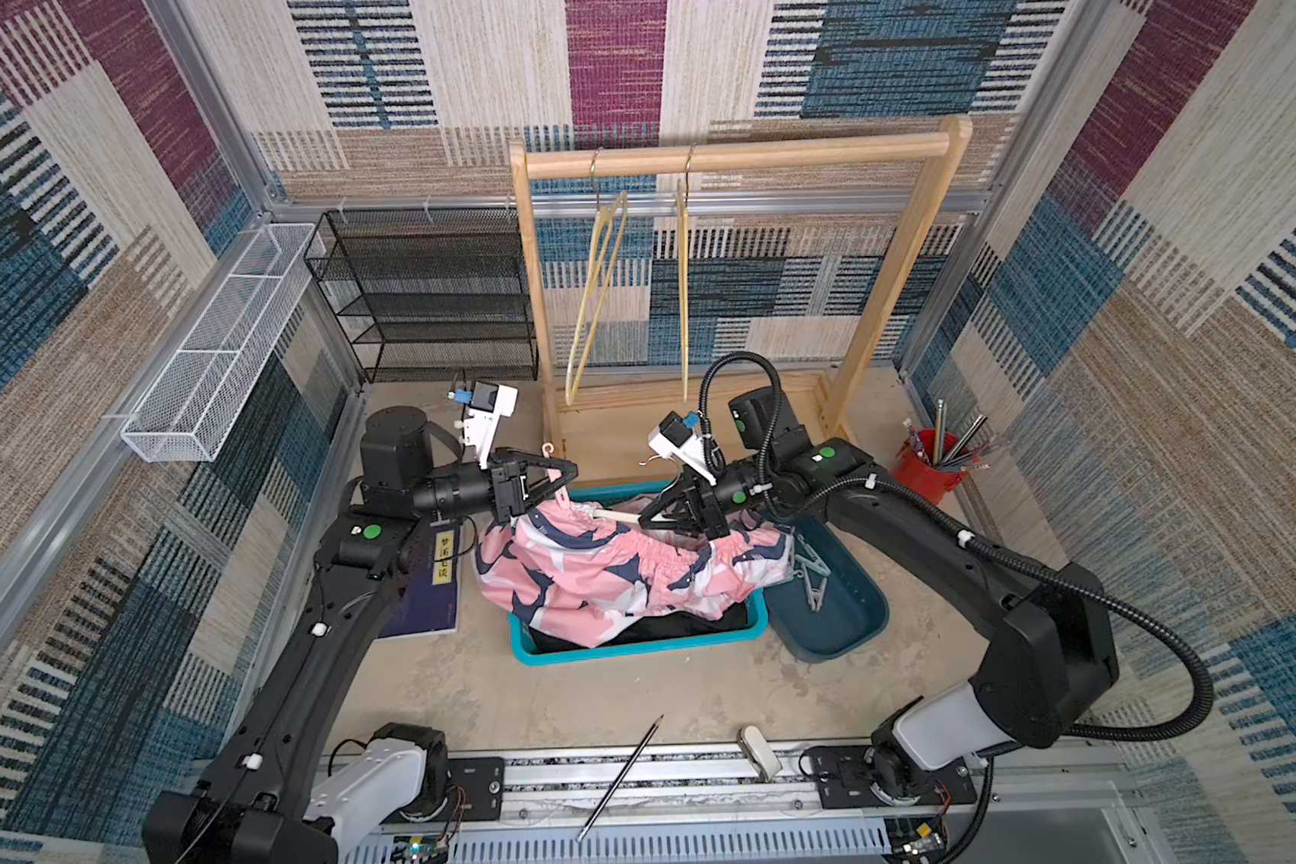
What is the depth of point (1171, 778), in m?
0.706
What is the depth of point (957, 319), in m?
1.098
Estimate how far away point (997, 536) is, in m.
1.002
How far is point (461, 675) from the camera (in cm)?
84.5
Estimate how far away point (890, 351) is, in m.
1.254
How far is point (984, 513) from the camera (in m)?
1.033
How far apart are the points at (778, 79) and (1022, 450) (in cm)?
69.4
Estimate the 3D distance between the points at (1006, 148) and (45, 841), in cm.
148.8
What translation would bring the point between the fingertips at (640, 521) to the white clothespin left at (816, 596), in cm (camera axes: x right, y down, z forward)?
28.3, 14.5, 17.4
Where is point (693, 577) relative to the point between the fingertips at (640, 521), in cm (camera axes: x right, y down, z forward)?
6.5, 6.9, -0.3
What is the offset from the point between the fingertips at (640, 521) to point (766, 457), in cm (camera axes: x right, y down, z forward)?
13.1, -8.6, -9.7
